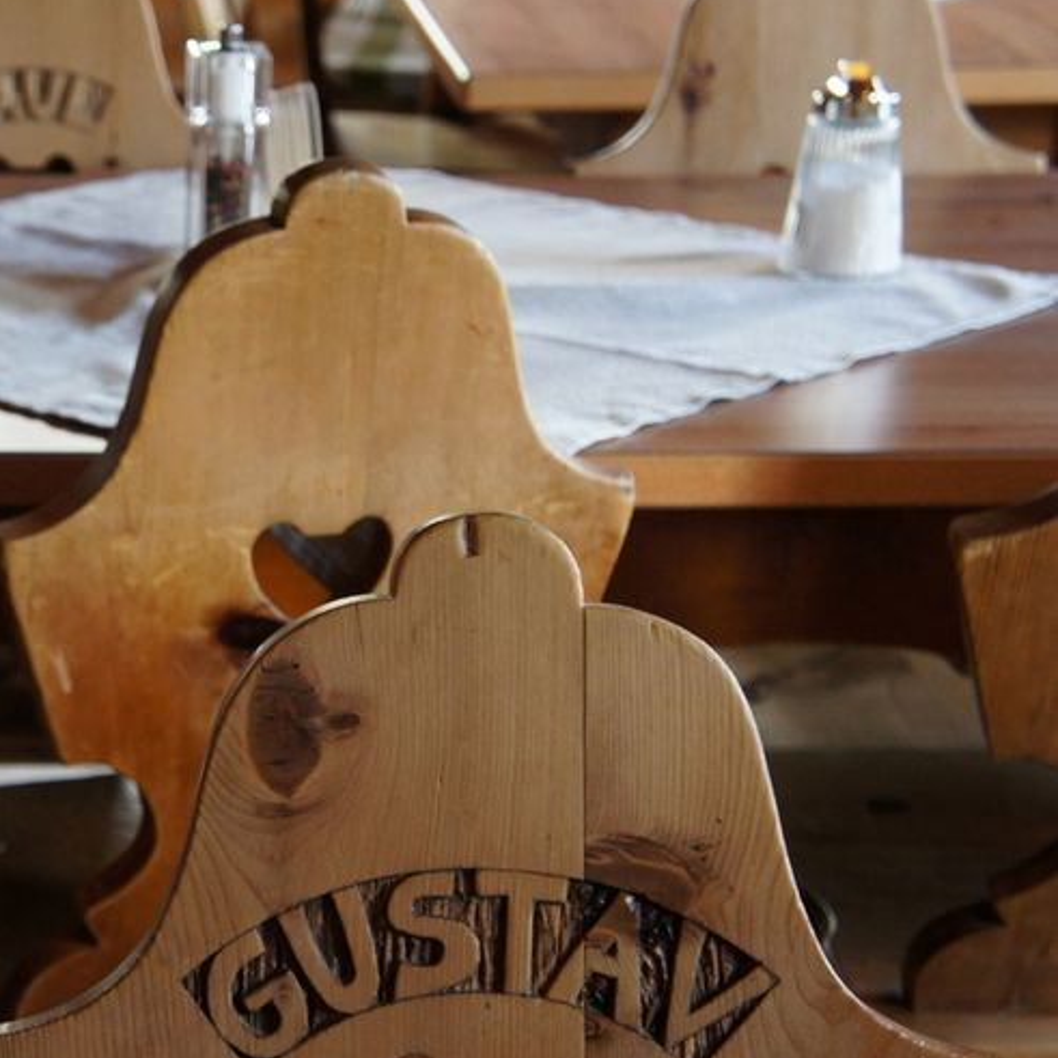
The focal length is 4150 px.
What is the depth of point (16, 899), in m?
2.364
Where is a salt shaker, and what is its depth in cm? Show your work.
Pixel: (847, 182)
Opposite edges: (837, 276), (858, 63)
Size in the image = √((858 − 837)² + (276 − 63)²) = 214 px
Actual size ≈ 13.3 cm
Distance = focal length × actual size ÷ size in the image = 4150 × 13.3 ÷ 214 = 257.9 cm
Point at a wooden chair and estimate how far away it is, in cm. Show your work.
Pixel: (794, 57)
Opposite edges: (578, 164), (942, 46)
Size in the image = √((942 − 578)² + (164 − 46)²) = 383 px
Actual size ≈ 28.4 cm
Distance = focal length × actual size ÷ size in the image = 4150 × 28.4 ÷ 383 = 307.7 cm
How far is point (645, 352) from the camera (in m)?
2.423
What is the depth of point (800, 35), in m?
3.078
